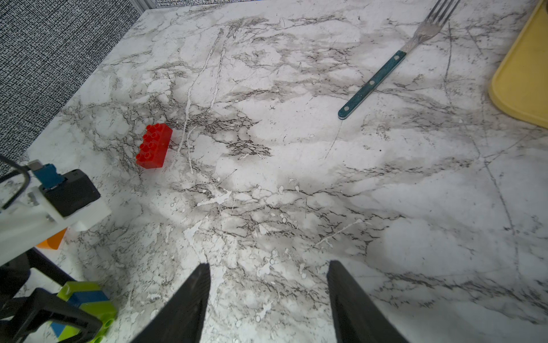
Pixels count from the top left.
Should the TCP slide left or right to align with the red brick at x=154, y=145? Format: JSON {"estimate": "left"}
